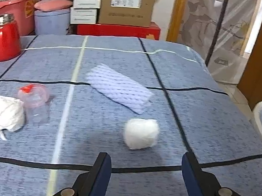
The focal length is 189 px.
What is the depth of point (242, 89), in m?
1.536
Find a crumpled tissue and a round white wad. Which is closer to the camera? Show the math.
Crumpled tissue: pixel (7, 114), depth ≈ 17.6 cm
Round white wad: pixel (140, 133), depth ≈ 20.2 cm
Comparison: 17.6 < 20.2
Answer: crumpled tissue
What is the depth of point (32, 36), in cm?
44.4
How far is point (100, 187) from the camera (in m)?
0.089
